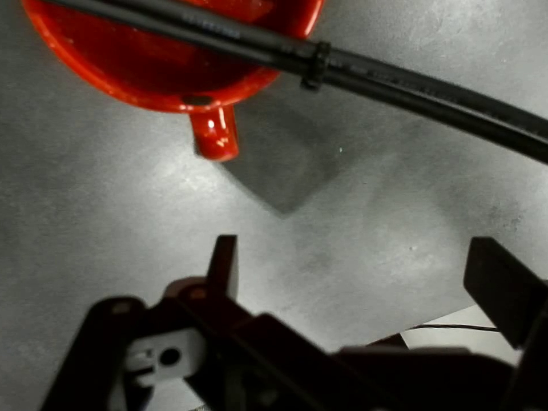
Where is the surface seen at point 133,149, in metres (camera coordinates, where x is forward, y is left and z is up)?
(0.216, 0.072, 0.029)

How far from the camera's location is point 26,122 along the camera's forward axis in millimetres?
208

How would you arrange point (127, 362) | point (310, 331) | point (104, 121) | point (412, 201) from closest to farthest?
point (127, 362)
point (104, 121)
point (412, 201)
point (310, 331)

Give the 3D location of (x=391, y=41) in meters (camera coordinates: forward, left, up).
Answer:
(0.205, -0.058, 0.080)

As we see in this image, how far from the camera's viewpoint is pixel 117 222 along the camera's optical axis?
8.99 inches

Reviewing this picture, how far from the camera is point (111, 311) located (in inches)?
4.03

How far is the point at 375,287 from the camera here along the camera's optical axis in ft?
0.832

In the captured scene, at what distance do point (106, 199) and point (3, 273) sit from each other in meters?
0.074

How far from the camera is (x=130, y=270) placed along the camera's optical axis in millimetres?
239

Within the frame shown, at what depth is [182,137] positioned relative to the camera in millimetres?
215

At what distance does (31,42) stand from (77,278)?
0.408 ft

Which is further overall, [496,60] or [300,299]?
[300,299]

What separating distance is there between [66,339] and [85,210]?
85 millimetres

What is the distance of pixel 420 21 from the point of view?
0.203m

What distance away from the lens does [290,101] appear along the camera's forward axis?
0.697 feet

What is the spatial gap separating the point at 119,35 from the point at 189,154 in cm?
6.3

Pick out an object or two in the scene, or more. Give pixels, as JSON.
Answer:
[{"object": "mug", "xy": [161, 77]}]

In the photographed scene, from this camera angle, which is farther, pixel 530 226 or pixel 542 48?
pixel 530 226
